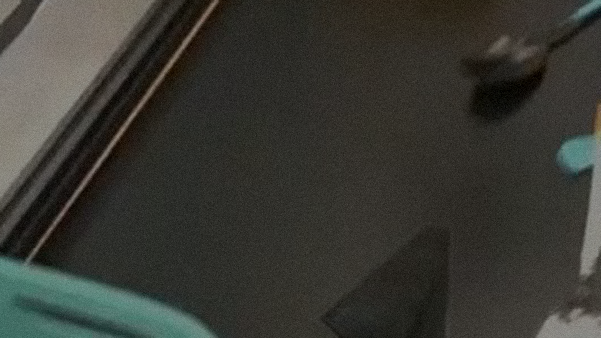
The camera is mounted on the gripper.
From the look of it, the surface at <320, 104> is 41.2cm from the camera.
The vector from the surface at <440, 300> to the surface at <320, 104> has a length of 33.2cm.
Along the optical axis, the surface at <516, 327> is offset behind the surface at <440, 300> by 22.8cm.
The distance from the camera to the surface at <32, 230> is 41.4cm.
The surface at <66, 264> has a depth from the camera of 40.7cm.
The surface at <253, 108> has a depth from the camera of 42.5cm.
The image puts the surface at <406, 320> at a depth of 7.4cm.
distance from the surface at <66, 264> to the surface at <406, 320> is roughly 35.7cm
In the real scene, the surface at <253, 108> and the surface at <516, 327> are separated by 19.4cm, point to point.
